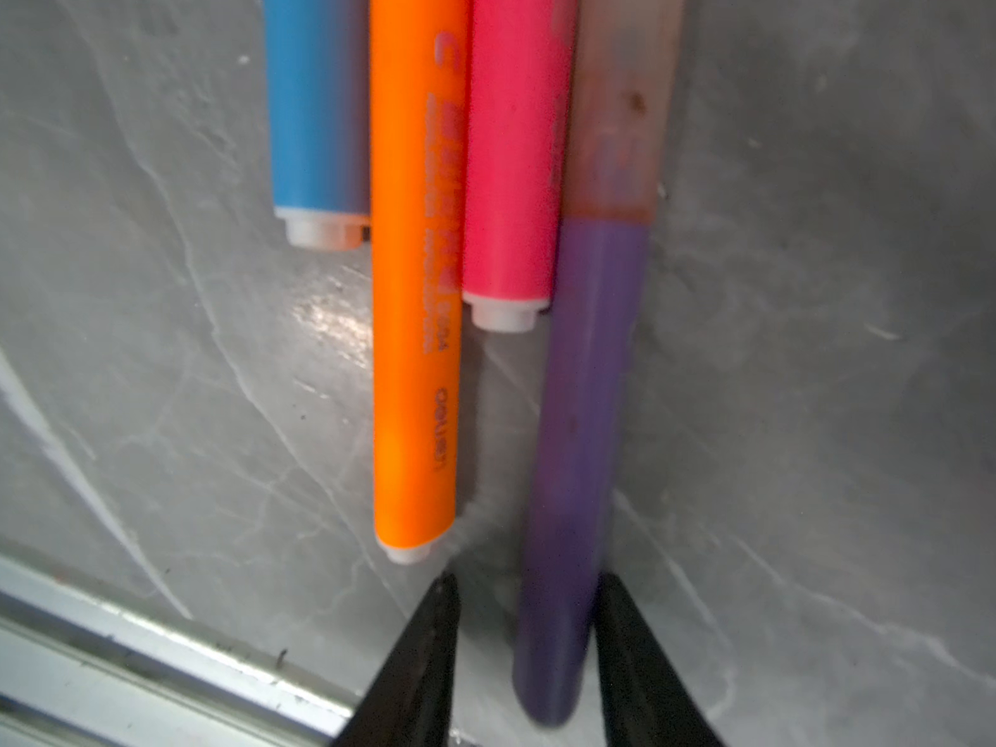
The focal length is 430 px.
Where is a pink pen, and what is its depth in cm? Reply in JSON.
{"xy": [521, 18], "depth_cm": 5.9}
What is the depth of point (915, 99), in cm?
7.1
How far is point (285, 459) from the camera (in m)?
0.091
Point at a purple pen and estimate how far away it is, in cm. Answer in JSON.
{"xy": [627, 21], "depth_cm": 6.2}
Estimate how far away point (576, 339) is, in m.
0.071
